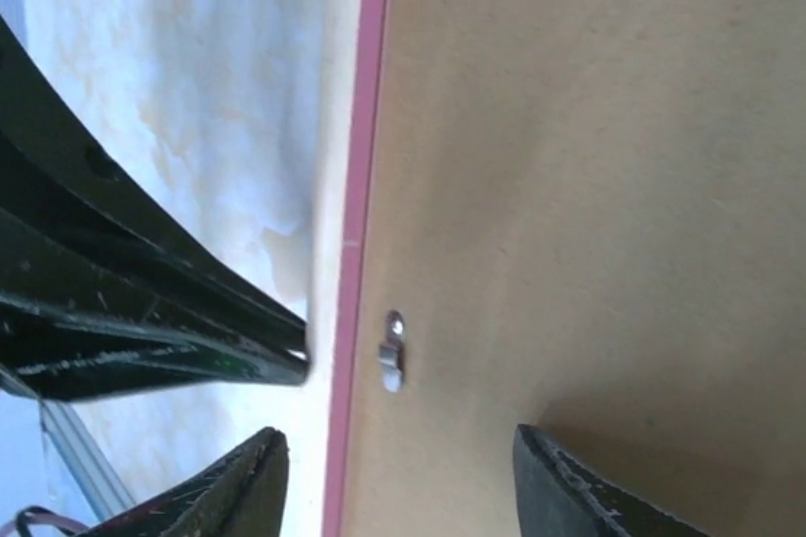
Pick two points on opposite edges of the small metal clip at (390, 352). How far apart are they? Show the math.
Real size ~ 2.4 cm
Edges: (389, 391), (392, 311)
Size in pixels = sqrt((392 - 389)**2 + (391 - 311)**2) = 80 px
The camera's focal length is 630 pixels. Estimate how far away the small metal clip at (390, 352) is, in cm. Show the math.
Depth = focal length * real size / size in pixels = 630 * 2.4 / 80 = 18.9 cm
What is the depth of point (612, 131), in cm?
12.2
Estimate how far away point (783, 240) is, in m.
0.106
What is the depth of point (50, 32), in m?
0.381
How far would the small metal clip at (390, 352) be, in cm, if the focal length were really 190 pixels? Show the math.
Depth = focal length * real size / size in pixels = 190 * 2.4 / 80 = 5.7 cm
